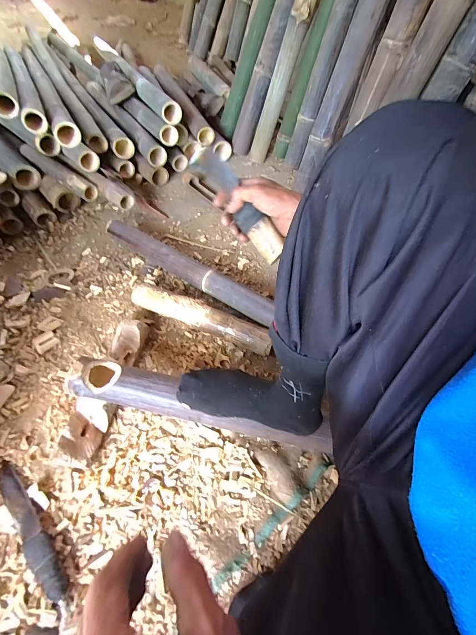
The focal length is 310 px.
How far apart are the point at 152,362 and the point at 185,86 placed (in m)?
1.398

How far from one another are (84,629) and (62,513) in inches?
18.05

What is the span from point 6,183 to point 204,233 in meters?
0.572

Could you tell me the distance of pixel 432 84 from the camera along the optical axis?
0.636m

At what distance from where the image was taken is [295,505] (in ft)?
1.760

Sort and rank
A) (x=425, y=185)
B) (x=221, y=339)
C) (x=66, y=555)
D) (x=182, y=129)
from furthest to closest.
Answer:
(x=182, y=129) > (x=221, y=339) > (x=66, y=555) > (x=425, y=185)

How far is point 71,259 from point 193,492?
0.690 m

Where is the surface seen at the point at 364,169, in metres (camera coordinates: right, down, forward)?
(0.077, -0.091, 0.183)

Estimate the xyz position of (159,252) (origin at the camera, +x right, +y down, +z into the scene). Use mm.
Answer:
(-200, -169, 793)

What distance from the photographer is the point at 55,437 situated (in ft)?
2.003

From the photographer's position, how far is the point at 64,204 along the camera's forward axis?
3.150ft

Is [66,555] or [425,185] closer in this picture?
[425,185]

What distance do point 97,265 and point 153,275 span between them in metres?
0.169

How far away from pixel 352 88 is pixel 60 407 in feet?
3.467

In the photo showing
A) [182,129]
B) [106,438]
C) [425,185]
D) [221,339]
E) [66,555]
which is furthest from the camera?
[182,129]

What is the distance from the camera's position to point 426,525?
0.805ft

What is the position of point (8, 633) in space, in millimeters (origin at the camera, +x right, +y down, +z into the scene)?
(-320, 442, 453)

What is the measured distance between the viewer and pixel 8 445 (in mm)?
594

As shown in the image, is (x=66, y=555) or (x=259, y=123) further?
(x=259, y=123)

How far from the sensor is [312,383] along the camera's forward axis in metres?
0.394

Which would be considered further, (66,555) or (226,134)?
(226,134)

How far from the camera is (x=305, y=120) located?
985 millimetres

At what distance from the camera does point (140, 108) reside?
1070mm
